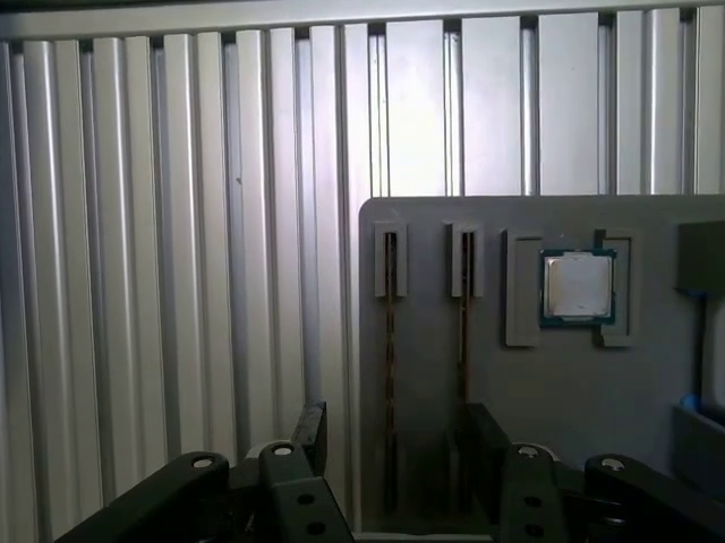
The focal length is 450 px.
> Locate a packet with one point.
Not in view.
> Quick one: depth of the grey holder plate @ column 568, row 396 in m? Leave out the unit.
0.23
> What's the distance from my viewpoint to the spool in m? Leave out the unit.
No spool in this image.
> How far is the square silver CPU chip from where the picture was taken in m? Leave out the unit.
0.21
